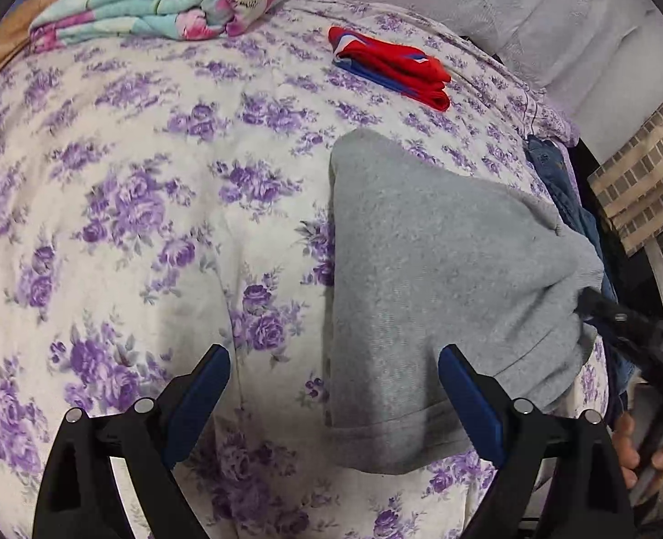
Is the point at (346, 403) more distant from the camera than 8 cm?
yep
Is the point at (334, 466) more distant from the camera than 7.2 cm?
yep
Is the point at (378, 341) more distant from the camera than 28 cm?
nope
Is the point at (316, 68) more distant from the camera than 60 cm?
nope
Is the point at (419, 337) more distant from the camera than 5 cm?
yep
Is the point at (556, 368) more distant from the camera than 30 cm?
nope
